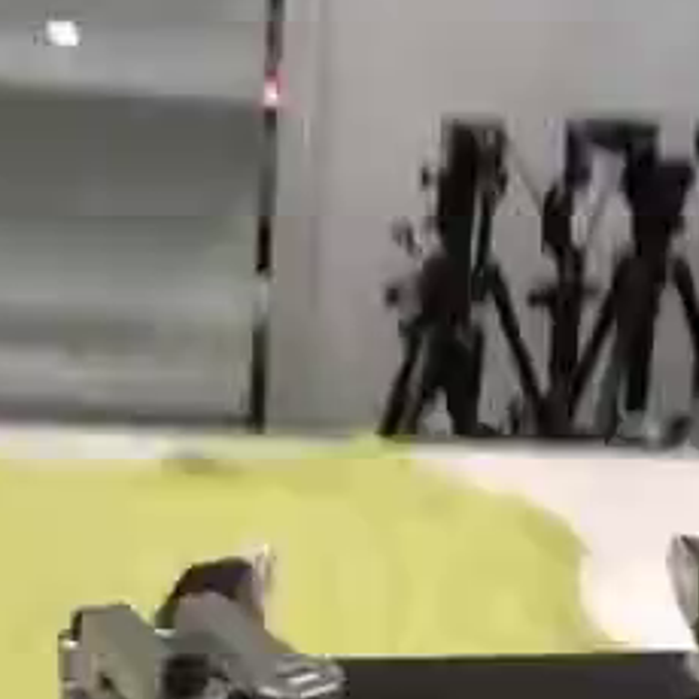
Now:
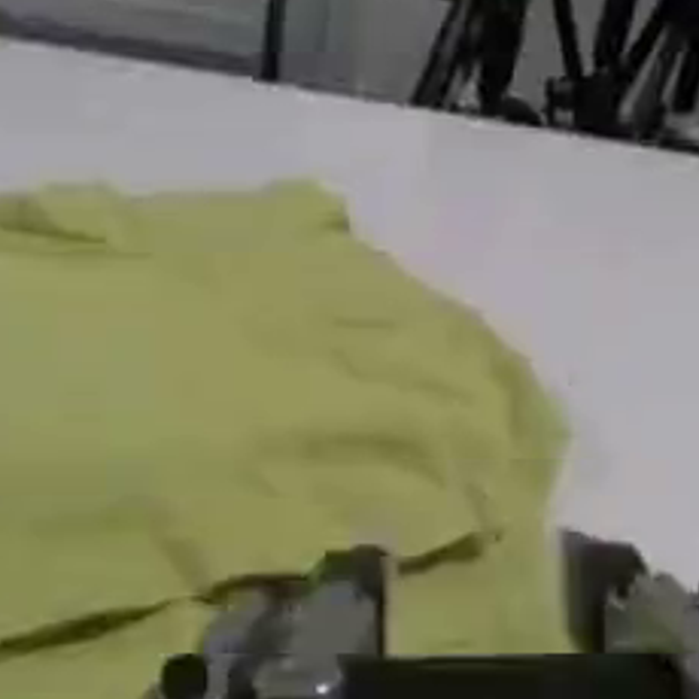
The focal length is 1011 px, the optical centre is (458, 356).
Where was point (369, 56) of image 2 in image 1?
[329, 400]
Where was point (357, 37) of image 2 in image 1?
[316, 385]
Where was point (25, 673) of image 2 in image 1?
out of view
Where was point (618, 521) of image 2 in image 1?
out of view
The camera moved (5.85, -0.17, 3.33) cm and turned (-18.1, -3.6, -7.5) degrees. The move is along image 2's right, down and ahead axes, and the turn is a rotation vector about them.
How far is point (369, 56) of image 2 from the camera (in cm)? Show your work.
Same point in image 1: (329, 400)
Lens distortion: small
With the camera's turn undone = (329, 400) rotated by (18.1, 3.6, 7.5) degrees = (406, 61)
Parallax in x = 406 - 369 = 37 px
Pixels from centre = 406 - 458 = -52 px
Depth = (focal length * move right - pixels from centre * move ahead) / parallax = (1011 * 5.85 - (-52) * 3.33) / 37 = (5914.35 - (-173.16)) / 37 = 6087.51 / 37 = 164.5 cm
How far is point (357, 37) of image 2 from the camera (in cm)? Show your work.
Same point in image 1: (316, 385)
Lens distortion: small
With the camera's turn undone = (316, 385) rotated by (18.1, 3.6, 7.5) degrees = (395, 43)
Parallax in x = 395 - 357 = 38 px
Pixels from centre = 395 - 458 = -63 px
Depth = (focal length * move right - pixels from centre * move ahead) / parallax = (1011 * 5.85 - (-63) * 3.33) / 38 = (5914.35 - (-209.79)) / 38 = 6124.14 / 38 = 161.2 cm
